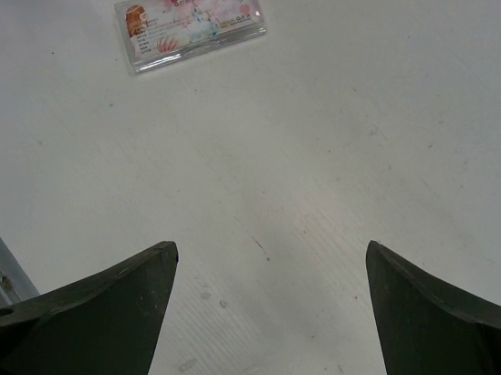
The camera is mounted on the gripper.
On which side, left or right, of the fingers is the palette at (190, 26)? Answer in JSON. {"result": "left"}
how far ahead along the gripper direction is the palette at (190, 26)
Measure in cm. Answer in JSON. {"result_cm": 22.4}
